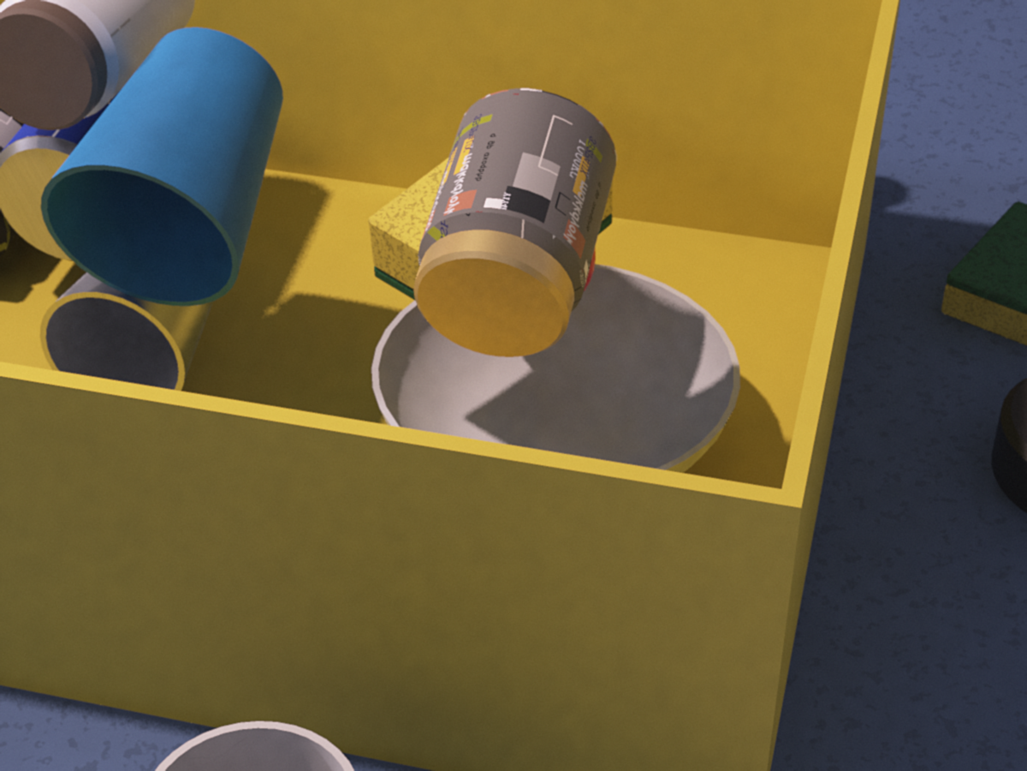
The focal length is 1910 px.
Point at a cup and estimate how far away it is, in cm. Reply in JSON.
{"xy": [184, 146], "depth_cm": 81.9}
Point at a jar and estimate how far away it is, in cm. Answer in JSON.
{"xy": [514, 223], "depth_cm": 74.0}
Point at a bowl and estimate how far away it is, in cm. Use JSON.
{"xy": [581, 390], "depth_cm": 92.7}
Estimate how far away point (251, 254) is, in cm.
102.2
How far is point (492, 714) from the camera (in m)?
0.725
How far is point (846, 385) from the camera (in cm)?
94.2
